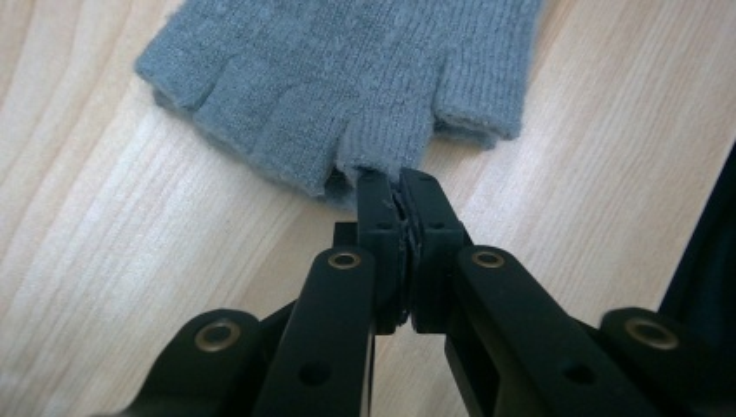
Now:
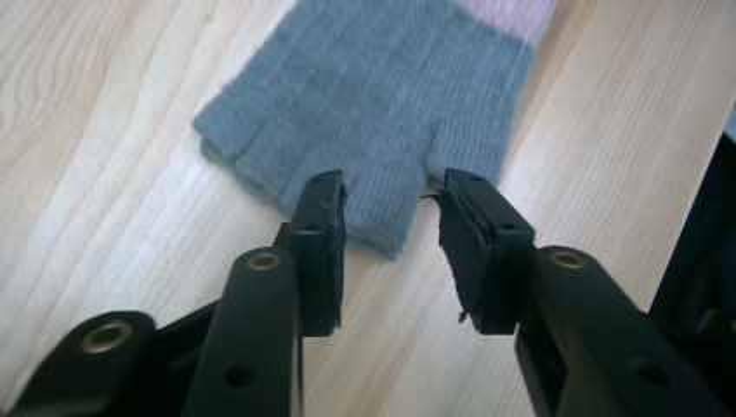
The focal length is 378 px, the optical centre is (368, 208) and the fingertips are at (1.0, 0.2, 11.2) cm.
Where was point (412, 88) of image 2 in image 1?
[411, 9]
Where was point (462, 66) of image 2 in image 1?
out of view
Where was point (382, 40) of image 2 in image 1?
out of view
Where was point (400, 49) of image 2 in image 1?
out of view
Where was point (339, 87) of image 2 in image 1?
[318, 9]
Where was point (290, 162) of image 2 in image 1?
[260, 110]
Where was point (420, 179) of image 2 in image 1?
[427, 126]
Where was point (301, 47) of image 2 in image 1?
out of view
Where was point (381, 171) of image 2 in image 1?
[376, 115]
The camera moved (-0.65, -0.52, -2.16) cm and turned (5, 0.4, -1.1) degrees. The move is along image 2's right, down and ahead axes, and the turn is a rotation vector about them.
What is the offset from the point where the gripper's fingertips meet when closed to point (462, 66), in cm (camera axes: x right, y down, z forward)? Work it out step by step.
Same point in image 1: out of view, so can't triangulate
Depth by eye ≈ 16.8 cm
Right of the camera = (x - centre x) · depth / focal length = (462 - 368) · 16.8 / 378 = 4.2 cm
Down from the camera = (y - centre y) · depth / focal length = (66 - 208) · 16.8 / 378 = -6.3 cm
From the fingertips = (right, down, depth) - fingertips = (4.2, -6.3, 16.8) - (1.0, 0.2, 11.2) = (3.2, -6.5, 5.6) cm
Between the fingers? no
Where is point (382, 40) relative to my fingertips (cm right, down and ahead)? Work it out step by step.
Same point in image 1: out of view, so can't triangulate
Depth by eye ≈ 16.6 cm
Right of the camera = (x - centre x) · depth / focal length = (382 - 368) · 16.6 / 378 = 0.6 cm
Down from the camera = (y - centre y) · depth / focal length = (40 - 208) · 16.6 / 378 = -7.4 cm
From the fingertips = (right, down, depth) - fingertips = (0.6, -7.4, 16.6) - (1.0, 0.2, 11.2) = (-0.4, -7.6, 5.4) cm
Between the fingers? no
